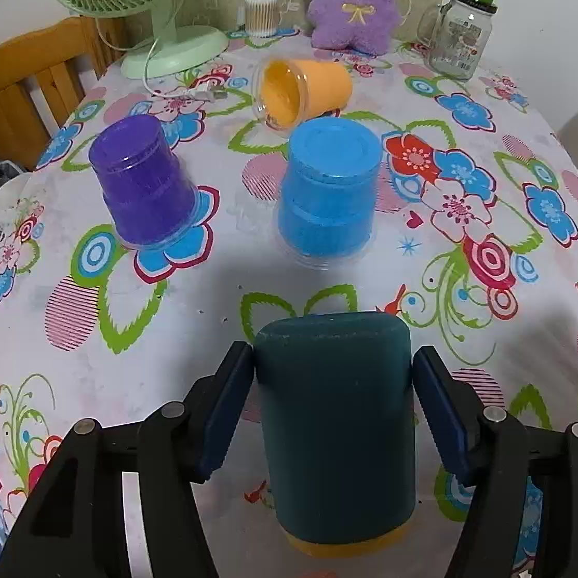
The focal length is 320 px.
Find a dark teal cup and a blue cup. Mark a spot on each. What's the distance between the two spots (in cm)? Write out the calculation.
Dark teal cup: at (336, 428), depth ≈ 10.1 cm
Blue cup: at (328, 194), depth ≈ 16.7 cm
Gap across the image ≈ 9.4 cm
Depth gap = 16.7 − 10.1 = 6.6 cm
Straight-line distance = √(gap across the image² + depth gap²) = √(9.4² + 6.6²) = 11.5 cm
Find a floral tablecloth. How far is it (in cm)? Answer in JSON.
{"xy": [458, 267], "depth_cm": 23.2}
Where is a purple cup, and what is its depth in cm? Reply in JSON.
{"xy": [141, 184], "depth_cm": 16.9}
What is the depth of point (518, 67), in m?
0.496
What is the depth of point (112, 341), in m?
0.174
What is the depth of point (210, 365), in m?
0.178
